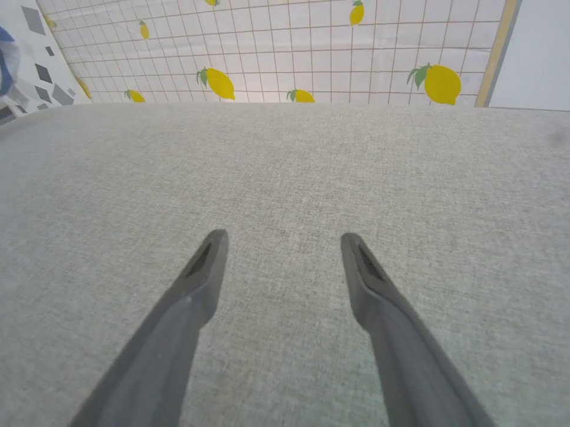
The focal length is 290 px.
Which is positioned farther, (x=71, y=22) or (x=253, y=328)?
(x=71, y=22)

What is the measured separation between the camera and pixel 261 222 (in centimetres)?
16.2

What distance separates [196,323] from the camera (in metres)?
0.078

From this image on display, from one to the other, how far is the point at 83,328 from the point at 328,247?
11.8cm

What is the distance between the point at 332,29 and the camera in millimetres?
665

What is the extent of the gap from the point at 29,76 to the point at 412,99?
1.341 meters

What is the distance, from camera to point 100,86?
38.42 inches

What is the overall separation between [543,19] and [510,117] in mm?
725

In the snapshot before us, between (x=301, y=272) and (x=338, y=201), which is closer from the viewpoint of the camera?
(x=301, y=272)

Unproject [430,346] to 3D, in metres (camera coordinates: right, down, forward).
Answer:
(0.032, 0.029, 0.065)

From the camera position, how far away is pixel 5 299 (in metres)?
0.141

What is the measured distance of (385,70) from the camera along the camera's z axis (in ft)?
2.266

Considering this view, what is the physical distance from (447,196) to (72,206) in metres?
0.237

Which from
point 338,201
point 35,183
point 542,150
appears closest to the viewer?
point 338,201

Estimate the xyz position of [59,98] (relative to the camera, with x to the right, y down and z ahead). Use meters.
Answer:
(-0.866, -0.442, 1.067)

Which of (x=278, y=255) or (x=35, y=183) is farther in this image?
(x=35, y=183)

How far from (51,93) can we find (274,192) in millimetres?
1336

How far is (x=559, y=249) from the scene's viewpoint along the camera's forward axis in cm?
13.2

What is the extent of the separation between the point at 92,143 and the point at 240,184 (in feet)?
0.596

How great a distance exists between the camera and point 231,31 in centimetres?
72.9

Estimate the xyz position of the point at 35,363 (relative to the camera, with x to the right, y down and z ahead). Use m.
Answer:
(-0.105, 0.064, 0.116)

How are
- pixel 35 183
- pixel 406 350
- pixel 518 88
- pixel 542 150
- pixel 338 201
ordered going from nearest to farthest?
pixel 406 350 → pixel 338 201 → pixel 542 150 → pixel 35 183 → pixel 518 88

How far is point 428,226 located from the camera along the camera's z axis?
14.9 cm
